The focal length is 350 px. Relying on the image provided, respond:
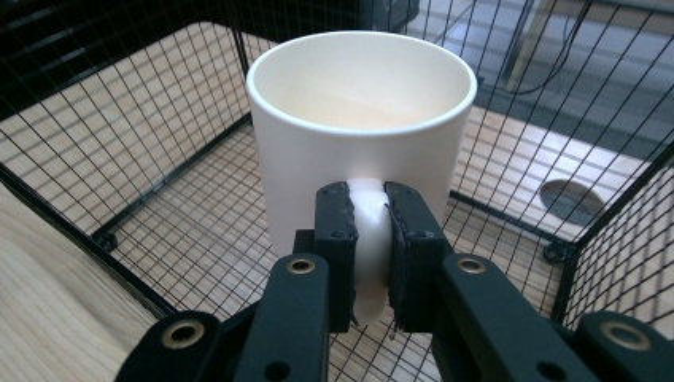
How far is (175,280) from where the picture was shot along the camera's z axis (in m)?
0.25

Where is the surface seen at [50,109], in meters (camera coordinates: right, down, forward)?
(-0.338, -0.096, 0.405)

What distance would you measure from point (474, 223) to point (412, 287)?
22.0 centimetres

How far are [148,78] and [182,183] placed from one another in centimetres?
20.2

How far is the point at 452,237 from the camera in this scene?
26.5 centimetres

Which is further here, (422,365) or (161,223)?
(161,223)

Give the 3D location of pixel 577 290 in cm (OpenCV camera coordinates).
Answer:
(15.6, 6.5, 22.2)

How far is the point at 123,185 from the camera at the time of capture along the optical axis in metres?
0.31

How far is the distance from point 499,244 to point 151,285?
260 mm

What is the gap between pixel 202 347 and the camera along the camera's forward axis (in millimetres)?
52

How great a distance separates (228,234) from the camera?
277 mm

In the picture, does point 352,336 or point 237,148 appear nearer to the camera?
point 352,336

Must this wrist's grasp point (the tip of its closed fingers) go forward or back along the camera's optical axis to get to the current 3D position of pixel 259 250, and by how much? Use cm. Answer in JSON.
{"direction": "forward", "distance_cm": 15.3}

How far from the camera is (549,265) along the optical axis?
248 millimetres

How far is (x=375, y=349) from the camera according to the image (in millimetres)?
215

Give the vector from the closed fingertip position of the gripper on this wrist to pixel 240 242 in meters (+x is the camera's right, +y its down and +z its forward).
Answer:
(-0.084, 0.034, 0.159)

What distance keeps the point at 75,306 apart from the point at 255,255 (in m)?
0.13

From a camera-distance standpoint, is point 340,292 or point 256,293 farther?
point 256,293

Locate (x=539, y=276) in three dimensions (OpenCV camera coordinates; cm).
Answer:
(14.4, 6.0, 24.2)

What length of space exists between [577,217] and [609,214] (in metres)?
0.05

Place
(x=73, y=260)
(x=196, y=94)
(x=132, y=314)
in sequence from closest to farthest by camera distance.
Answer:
(x=132, y=314)
(x=73, y=260)
(x=196, y=94)

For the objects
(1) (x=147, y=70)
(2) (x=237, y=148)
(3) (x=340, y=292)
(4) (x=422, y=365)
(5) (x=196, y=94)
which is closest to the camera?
(3) (x=340, y=292)

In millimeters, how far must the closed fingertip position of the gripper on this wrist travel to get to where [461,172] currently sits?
222

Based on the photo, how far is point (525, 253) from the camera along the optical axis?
25.4 cm

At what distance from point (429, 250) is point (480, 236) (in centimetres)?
21.6

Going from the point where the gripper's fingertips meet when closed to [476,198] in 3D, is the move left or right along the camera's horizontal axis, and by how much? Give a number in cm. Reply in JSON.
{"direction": "right", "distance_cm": 10.8}

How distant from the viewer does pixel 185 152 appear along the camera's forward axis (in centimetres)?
34.2
